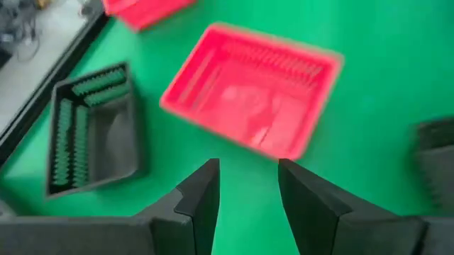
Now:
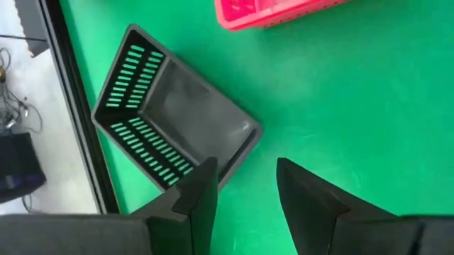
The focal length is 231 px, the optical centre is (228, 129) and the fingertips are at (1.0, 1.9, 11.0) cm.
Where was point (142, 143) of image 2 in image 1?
[68, 128]
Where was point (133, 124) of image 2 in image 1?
[77, 111]
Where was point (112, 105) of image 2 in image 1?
[74, 91]
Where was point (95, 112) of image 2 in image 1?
[60, 86]
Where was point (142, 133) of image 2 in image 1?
[77, 122]
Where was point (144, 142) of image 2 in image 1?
[70, 129]
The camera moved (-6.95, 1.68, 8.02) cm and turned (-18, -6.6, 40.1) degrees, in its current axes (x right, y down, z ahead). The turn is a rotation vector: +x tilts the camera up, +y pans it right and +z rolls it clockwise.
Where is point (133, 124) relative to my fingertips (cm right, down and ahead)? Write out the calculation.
Same point in image 1: (77, 111)
Lens distortion: small
Corrected for the turn = (77, 111) rotated by (18, 6.6, -40.1) degrees = (109, 134)
Parallax in x = 109 - 133 = -24 px
Pixels from centre = 109 - 228 = -119 px
Depth = (focal length · move right - pixels from centre · move ahead) / parallax = (231 · (-6.95) - (-119) · 8.02) / (-24) = (-1605.45 - (-954.38)) / (-24) = -651.07 / (-24) = 27.1 cm
Right of the camera ≈ -11.3 cm
Down from the camera ≈ -0.6 cm
From the fingertips = (right, down, depth) - fingertips = (-11.3, -0.6, 27.1) - (1.0, 1.9, 11.0) = (-12.3, -2.5, 16.1) cm
Between the fingers? no
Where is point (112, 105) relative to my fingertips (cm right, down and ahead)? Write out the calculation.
Same point in image 1: (74, 91)
Lens distortion: small, but the point shifts too little to triangulate reliably
Depth ≈ 24.8 cm
Right of the camera = (x - centre x) · depth / focal length = (112 - 228) · 24.8 / 231 = -12.5 cm
Down from the camera = (y - centre y) · depth / focal length = (105 - 129) · 24.8 / 231 = -2.6 cm
From the fingertips = (right, down, depth) - fingertips = (-12.5, -2.6, 24.8) - (1.0, 1.9, 11.0) = (-13.5, -4.5, 13.8) cm
Between the fingers? no
